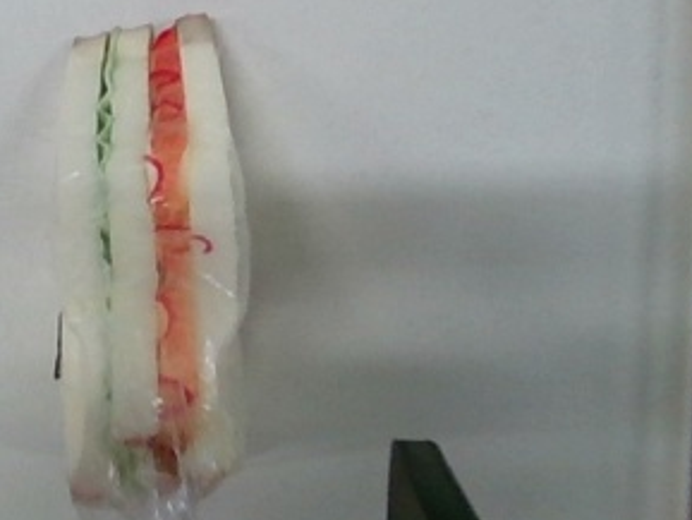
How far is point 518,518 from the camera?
0.35 metres

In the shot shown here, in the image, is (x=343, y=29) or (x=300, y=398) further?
(x=300, y=398)

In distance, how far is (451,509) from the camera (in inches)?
5.18

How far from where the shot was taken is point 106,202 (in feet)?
0.84

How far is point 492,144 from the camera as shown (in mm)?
319

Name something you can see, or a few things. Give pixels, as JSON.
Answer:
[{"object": "clear-wrapped triangular sandwich", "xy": [147, 267]}]

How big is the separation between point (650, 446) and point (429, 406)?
0.258 ft

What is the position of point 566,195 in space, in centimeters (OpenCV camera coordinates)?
(7.3, -2.3, 32.7)

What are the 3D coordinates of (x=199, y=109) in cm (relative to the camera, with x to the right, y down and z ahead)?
(-4.4, -4.5, 27.3)

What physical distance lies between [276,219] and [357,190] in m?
0.03

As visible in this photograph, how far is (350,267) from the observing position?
32.4cm

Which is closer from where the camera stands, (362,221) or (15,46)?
(15,46)

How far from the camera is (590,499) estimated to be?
1.170 ft

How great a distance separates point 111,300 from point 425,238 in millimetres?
121

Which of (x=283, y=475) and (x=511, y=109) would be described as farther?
(x=283, y=475)

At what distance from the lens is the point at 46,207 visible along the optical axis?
0.30 m

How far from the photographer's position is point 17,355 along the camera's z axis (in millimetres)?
317

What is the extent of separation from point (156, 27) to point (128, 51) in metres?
0.01
